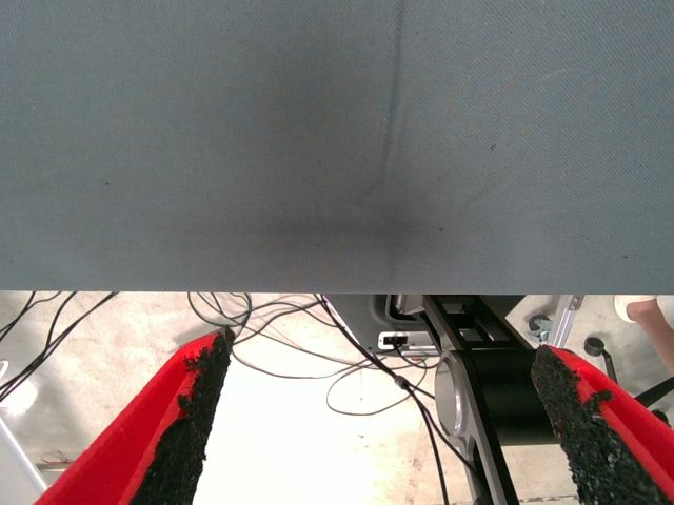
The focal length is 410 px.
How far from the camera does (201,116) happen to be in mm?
171

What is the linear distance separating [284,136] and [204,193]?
47mm

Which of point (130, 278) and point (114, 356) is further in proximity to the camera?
point (114, 356)

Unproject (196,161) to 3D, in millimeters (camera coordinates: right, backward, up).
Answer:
(-66, -181, 42)

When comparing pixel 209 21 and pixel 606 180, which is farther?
pixel 606 180

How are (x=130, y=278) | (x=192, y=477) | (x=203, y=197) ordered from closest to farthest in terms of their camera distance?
(x=192, y=477) < (x=203, y=197) < (x=130, y=278)

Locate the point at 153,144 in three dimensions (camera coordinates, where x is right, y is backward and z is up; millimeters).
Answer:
(-83, -176, 49)

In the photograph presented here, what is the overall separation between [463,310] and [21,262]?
0.748m

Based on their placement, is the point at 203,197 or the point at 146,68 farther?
the point at 203,197

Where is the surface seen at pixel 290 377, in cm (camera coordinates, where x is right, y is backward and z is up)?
(-20.5, -155.2, -45.7)

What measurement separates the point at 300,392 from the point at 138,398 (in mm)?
1623

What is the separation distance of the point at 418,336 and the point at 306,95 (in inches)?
35.21

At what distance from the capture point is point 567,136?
7.27 inches

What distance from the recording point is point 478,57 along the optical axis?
0.539ft

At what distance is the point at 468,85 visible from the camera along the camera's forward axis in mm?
170

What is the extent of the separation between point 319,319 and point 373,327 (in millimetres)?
450

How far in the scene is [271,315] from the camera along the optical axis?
1381mm

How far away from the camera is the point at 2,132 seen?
0.170 metres

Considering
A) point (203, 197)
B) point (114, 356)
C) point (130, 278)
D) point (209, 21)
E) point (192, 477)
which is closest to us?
point (192, 477)

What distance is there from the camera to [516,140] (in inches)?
7.27

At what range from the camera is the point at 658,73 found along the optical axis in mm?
172

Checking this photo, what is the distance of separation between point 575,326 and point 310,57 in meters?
1.579

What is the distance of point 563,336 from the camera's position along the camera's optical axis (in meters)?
1.400
